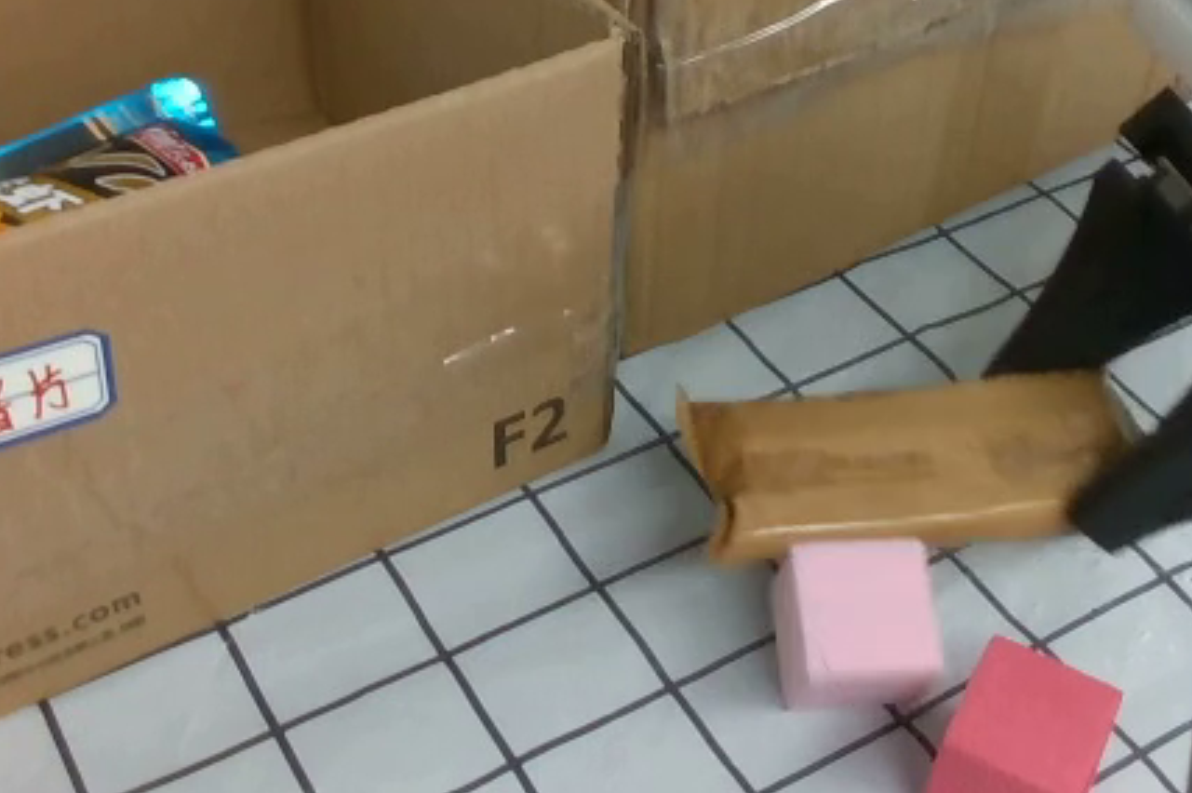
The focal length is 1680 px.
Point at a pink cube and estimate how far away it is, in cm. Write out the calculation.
Pixel: (858, 621)
Opposite edges: (774, 625), (939, 625)
Apparent span = 939 - 774 = 165 px
Real span ≈ 4.3 cm
Distance = focal length · real span / apparent span = 1680 · 4.3 / 165 = 43.8 cm
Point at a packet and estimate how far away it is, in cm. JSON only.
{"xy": [900, 459], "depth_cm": 46.0}
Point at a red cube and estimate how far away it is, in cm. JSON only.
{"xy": [1017, 752], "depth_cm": 40.2}
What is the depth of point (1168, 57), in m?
0.385
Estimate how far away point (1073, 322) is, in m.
0.478
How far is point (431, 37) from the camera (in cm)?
52.0
